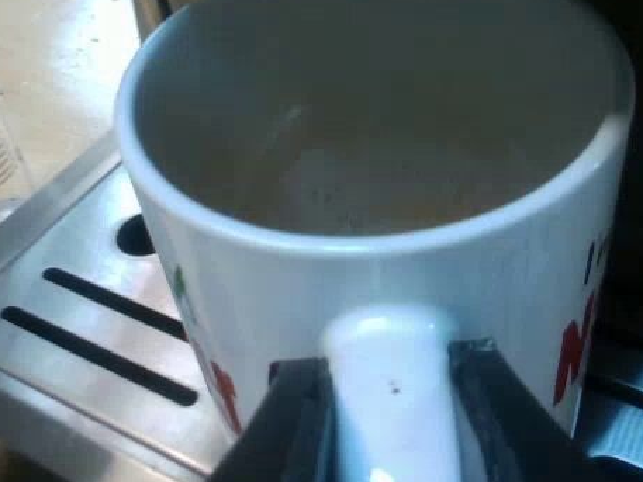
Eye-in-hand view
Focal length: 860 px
Distance from camera to the tray located at column 66, row 236 minus distance to the mug handle located at column 390, row 444: what is it? No need to be exact.
6 in
Which has the lower depth value, the spot at column 459, row 134 or the spot at column 47, row 221?
the spot at column 459, row 134
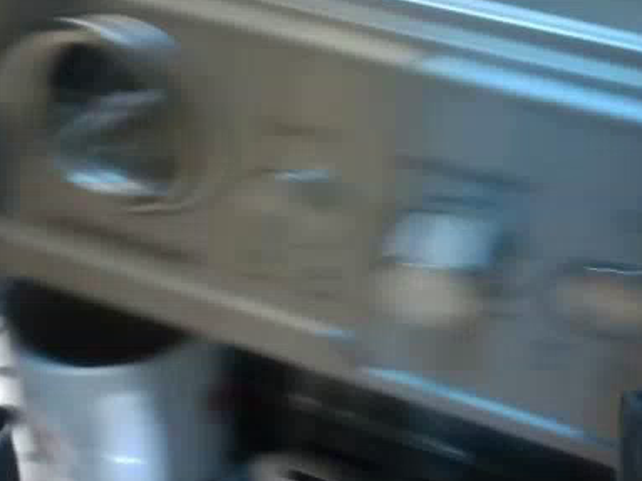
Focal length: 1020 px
Distance from camera to the mug located at column 113, row 455 minus distance to the spot at column 89, row 126: what is it? No need to be exact.
6 in
Which has the lower depth value, the spot at column 71, row 478 or the spot at column 317, row 299?
the spot at column 317, row 299
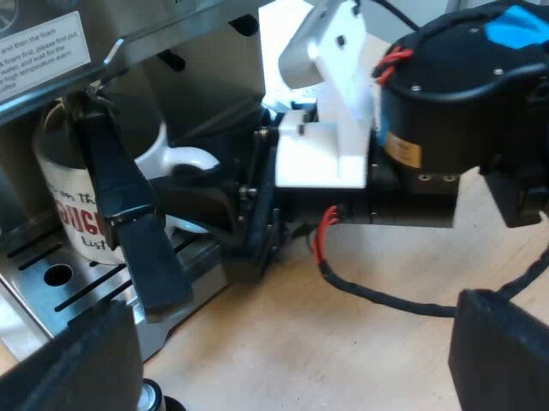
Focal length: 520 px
Distance from camera to the spot at column 328, row 287 minus distance to the white mug located at column 73, row 205: what is it? No need to be exact.
4 in
Which has the lower depth value, the spot at column 123, row 219 or the espresso machine located at column 197, row 60?
the spot at column 123, row 219
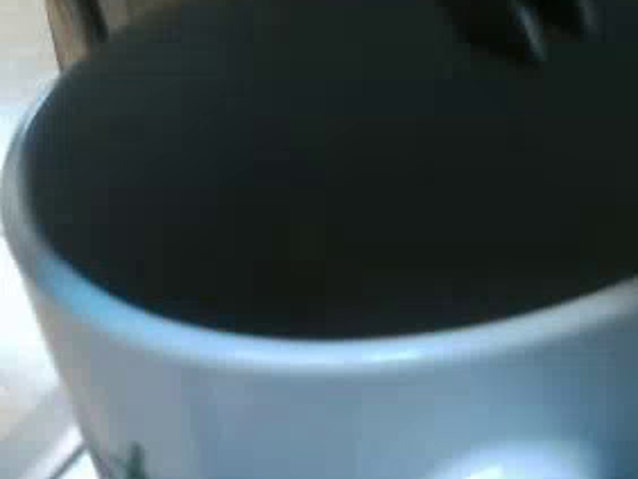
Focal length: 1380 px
Which has the lower depth value, the spot at column 625, row 423 or the spot at column 390, row 145?
the spot at column 625, row 423
